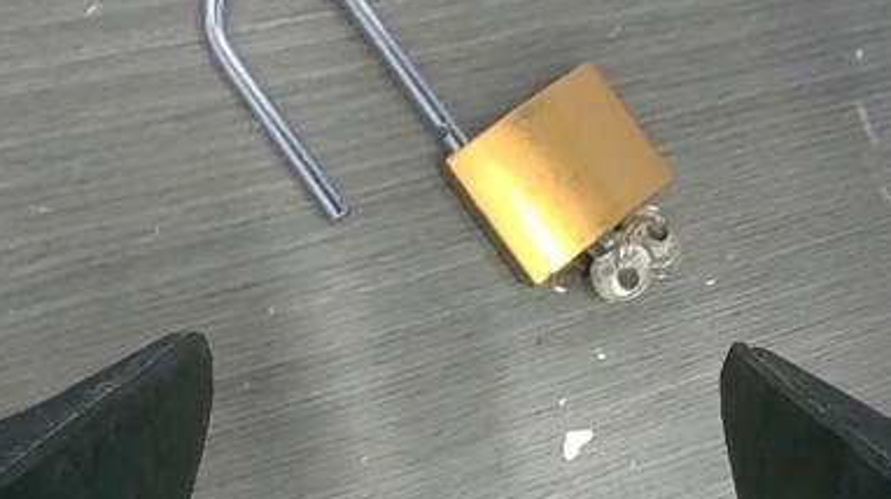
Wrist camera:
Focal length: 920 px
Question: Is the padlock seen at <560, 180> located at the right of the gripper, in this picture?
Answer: yep

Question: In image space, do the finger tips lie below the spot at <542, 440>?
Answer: Nope.

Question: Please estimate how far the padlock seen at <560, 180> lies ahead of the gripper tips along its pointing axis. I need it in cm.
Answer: Looks like 10.2cm.

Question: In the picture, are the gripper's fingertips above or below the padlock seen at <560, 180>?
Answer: The gripper's fingertips appear below the padlock seen at <560, 180> in the picture.

